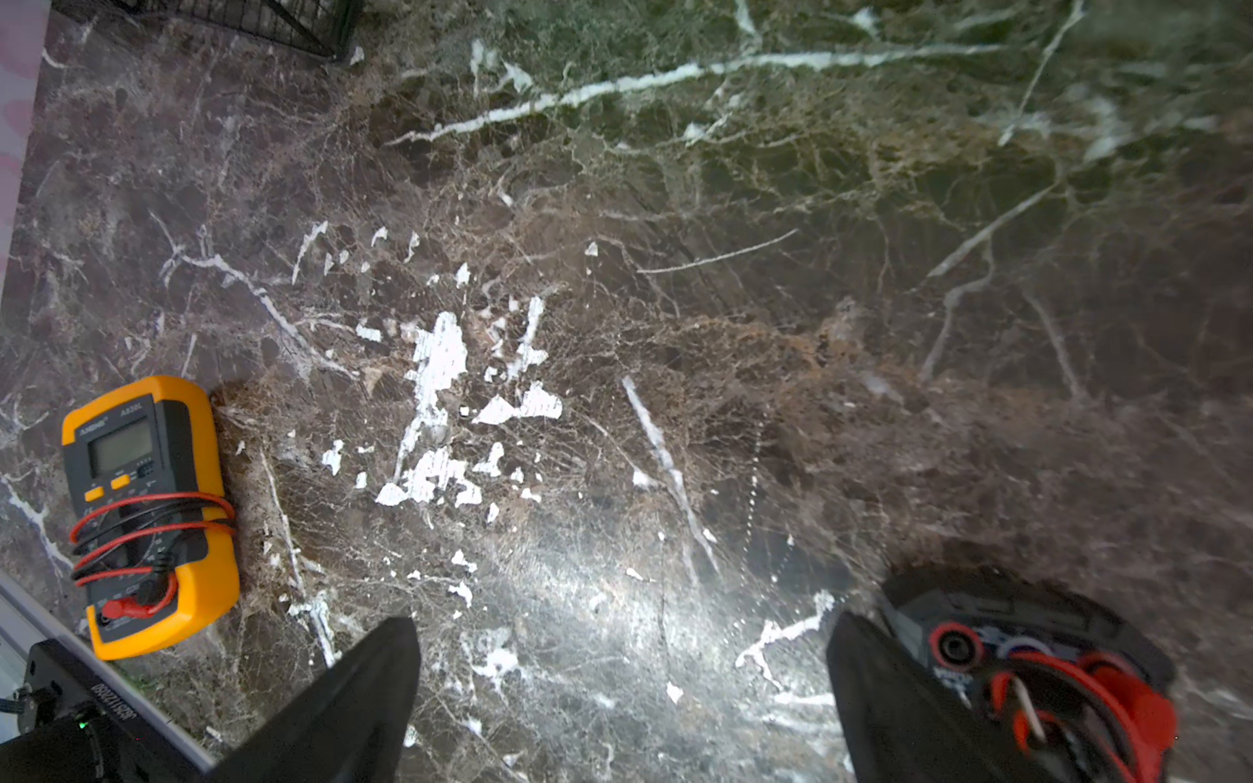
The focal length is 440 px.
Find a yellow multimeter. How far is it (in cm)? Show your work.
Position in the image: (154, 569)
Opposite edges: (118, 389), (175, 643)
Size in pixels = √((175 − 118)² + (643 − 389)²) = 260 px
Actual size ≈ 14.4 cm
Depth = focal length × actual size ÷ size in pixels = 440 × 14.4 ÷ 260 = 24.4 cm
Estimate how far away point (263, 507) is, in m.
0.270
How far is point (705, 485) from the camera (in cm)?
18.3
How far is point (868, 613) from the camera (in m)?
0.163
